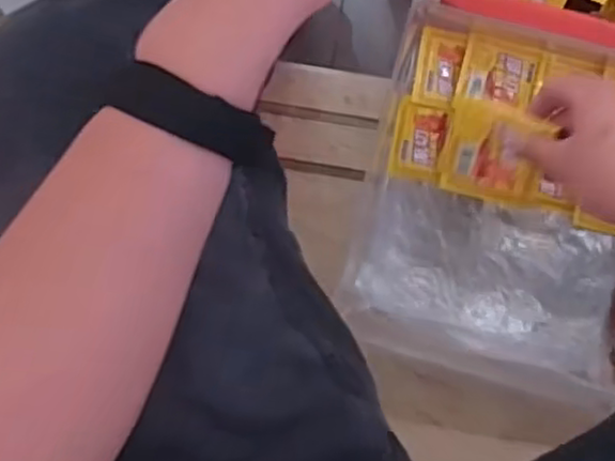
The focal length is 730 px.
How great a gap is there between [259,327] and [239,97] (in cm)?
15.1

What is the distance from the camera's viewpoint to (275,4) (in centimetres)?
33.5

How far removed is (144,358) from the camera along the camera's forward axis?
35.5 cm

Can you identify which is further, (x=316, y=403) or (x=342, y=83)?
(x=342, y=83)

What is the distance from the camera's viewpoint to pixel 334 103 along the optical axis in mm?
694

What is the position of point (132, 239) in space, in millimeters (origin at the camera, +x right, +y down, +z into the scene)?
(-75, 2, 347)

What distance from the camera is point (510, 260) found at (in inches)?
24.06

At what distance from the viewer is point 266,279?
0.449 m

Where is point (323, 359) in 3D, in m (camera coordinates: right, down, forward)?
(0.012, 0.074, 0.446)

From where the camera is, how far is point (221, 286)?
430mm

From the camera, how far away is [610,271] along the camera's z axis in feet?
1.934

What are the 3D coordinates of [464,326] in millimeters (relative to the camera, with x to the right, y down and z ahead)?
(136, 81, 627)

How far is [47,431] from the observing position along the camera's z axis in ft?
1.102

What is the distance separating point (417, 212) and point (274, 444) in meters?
0.275

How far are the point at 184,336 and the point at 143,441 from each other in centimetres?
5.3

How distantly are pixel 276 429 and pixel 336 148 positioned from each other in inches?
13.24

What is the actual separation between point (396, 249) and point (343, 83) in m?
0.166

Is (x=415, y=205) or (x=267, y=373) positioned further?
(x=415, y=205)

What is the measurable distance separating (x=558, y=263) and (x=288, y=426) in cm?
28.5

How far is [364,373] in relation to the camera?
460 mm
